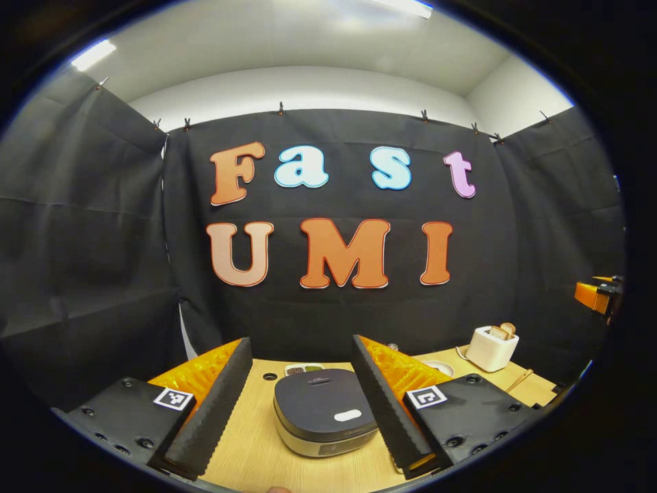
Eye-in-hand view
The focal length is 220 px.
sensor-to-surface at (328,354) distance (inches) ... 33.3
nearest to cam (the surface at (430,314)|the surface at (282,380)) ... surface at (282,380)
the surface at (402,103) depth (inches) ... 37.0
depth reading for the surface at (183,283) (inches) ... 33.2
